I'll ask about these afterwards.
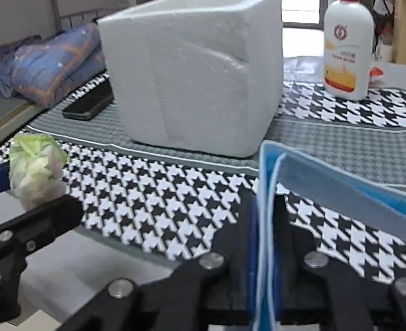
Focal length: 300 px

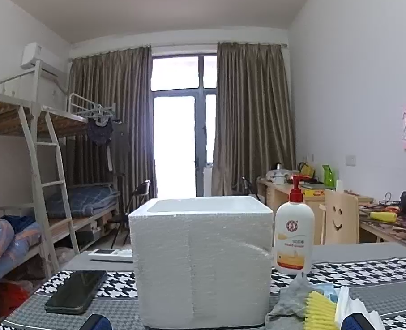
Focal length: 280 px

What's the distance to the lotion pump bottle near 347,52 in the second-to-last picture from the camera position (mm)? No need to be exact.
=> 347 mm.
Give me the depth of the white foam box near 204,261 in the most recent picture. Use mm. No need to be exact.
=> 319 mm.
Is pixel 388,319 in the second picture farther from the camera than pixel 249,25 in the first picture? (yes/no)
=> Yes.
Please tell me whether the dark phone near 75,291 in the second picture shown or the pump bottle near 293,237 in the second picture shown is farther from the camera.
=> The pump bottle.
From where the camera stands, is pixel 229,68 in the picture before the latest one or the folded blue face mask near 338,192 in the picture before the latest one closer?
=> The folded blue face mask near 338,192 in the picture before the latest one.
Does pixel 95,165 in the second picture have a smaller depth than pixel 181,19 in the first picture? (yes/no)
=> No.
